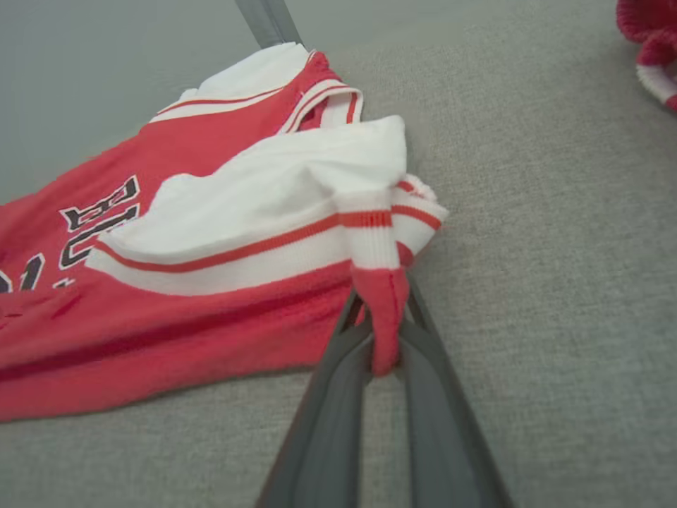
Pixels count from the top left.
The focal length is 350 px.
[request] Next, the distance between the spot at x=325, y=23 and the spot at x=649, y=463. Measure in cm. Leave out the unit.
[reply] 70.1
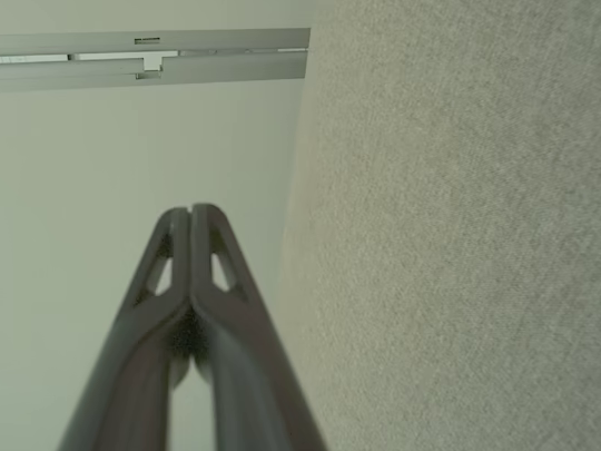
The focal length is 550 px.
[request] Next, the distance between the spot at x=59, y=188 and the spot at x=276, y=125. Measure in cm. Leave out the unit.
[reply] 33.3
